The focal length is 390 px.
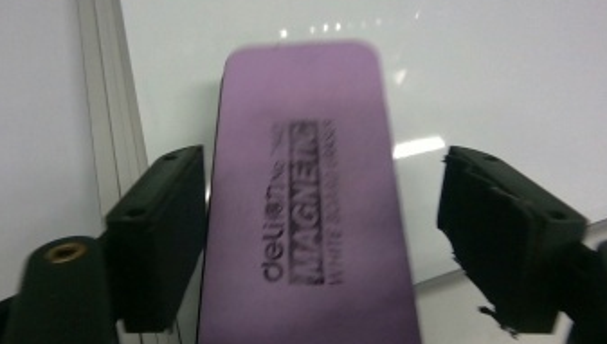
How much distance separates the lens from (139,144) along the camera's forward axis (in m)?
0.146

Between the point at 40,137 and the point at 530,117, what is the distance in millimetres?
206

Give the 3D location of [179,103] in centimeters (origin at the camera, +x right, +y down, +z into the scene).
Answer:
(-5.1, -2.8, 15.9)

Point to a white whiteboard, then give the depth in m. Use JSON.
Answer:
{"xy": [490, 33], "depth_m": 0.196}

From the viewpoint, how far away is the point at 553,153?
169mm

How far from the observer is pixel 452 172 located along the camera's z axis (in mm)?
96

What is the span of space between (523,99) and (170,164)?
0.162m

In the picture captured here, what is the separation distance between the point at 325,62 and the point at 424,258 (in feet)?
0.260

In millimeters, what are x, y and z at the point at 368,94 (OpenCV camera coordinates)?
(22, -26, 133)

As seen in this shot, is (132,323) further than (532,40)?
No

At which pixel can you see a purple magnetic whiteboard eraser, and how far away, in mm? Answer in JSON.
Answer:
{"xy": [303, 215], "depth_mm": 113}

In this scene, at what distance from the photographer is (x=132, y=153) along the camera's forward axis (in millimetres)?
144

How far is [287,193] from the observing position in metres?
0.116

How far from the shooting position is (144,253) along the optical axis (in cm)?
7.0

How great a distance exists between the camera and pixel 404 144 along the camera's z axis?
163mm

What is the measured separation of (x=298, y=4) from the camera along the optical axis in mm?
191

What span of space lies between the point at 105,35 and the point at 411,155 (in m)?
0.143

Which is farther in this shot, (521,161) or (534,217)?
(521,161)

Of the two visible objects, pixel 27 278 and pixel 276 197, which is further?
pixel 276 197
